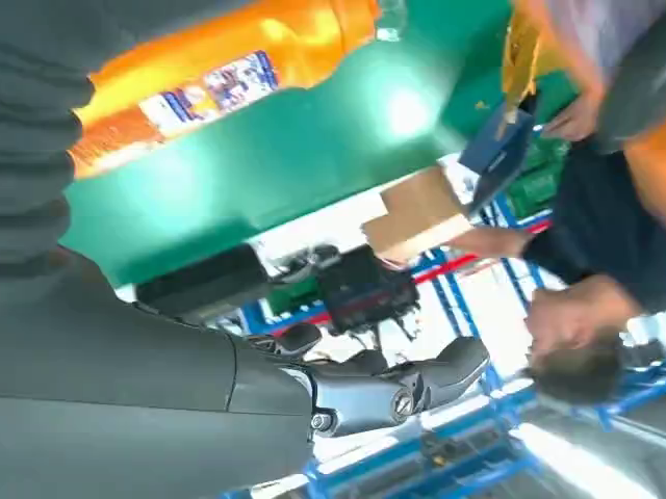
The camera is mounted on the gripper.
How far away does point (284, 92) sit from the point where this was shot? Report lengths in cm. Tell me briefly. 47.4 cm or so.
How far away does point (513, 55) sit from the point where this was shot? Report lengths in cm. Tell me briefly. 54.8 cm or so.
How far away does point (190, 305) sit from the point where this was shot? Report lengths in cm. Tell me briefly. 90.9 cm or so.
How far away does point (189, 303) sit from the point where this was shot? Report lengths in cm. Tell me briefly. 91.1 cm or so.
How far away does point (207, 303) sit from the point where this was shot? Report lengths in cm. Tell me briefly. 91.0 cm or so.
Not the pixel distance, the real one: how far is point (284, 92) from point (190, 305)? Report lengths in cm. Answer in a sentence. It comes to 56.1 cm.
